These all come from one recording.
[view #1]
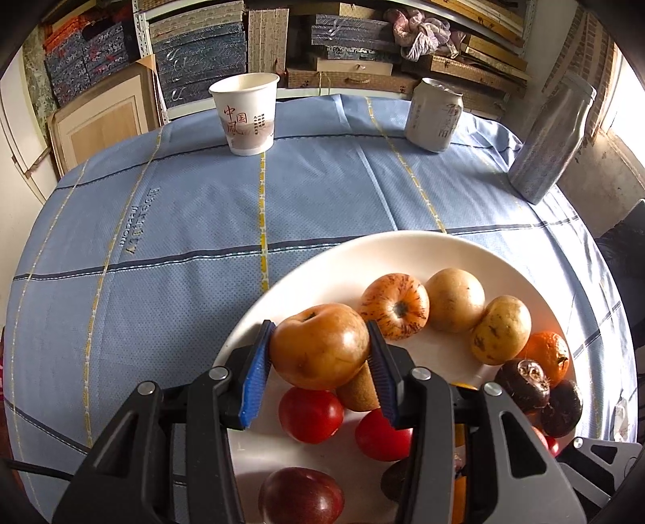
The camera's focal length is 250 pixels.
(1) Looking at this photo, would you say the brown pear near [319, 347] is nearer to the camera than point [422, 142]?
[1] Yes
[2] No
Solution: 1
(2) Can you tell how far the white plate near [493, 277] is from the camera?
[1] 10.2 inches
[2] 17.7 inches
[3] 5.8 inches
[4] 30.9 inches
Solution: 3
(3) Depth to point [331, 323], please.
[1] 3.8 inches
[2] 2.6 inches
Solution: 1
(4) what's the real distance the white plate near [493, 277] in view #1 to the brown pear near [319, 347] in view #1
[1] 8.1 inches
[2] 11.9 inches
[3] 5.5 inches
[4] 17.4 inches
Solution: 3
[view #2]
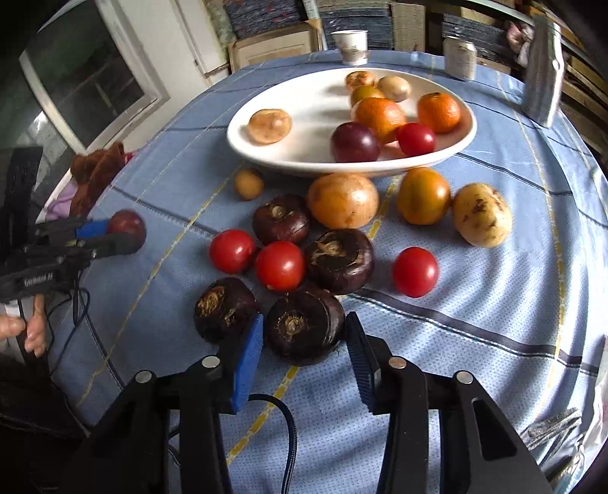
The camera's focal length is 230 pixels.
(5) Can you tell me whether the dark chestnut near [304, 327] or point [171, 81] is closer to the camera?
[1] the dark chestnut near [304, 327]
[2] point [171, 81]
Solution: 1
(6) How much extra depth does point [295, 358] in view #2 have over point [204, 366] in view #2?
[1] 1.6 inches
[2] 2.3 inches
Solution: 1
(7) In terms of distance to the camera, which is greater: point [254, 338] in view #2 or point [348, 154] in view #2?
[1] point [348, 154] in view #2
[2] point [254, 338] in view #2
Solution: 1
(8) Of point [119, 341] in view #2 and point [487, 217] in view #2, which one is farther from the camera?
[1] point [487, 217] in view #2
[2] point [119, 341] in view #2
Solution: 2
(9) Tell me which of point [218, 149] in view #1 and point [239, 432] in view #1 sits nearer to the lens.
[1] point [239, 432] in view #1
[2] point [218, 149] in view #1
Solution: 1
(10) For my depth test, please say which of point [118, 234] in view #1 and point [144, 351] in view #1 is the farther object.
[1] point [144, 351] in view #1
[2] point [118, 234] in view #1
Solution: 2
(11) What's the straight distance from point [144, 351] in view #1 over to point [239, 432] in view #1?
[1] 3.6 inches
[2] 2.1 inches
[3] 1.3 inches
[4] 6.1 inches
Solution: 1
